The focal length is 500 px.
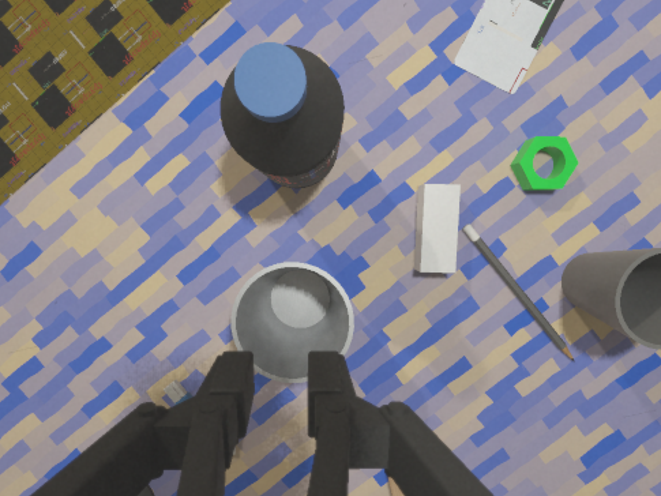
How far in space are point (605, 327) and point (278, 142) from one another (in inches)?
12.78

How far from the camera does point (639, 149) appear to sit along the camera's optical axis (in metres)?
0.41

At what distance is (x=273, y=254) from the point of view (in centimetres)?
41.0

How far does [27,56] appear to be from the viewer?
44.62 inches

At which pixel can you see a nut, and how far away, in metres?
[559, 162], 0.398 metres

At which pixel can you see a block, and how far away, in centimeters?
[436,228], 38.3 centimeters

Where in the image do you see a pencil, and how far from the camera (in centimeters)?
(517, 289), 40.7 centimeters

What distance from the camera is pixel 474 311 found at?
1.360 feet

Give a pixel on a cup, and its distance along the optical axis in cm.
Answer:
[290,319], 40.9 cm

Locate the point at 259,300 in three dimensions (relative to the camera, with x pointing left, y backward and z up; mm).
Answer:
(53, -370, -39)

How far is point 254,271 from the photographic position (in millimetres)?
411

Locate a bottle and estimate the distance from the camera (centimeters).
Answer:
[275,100], 21.4 centimeters

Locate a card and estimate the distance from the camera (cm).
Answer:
(510, 26), 40.2 cm

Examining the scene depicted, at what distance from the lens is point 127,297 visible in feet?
1.35

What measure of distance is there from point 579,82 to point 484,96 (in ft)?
0.24

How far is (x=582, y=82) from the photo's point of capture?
405 mm

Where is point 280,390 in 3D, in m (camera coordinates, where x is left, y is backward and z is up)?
(0.043, -0.417, -0.121)

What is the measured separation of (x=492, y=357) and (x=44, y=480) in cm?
40.0

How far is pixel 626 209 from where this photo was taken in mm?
411
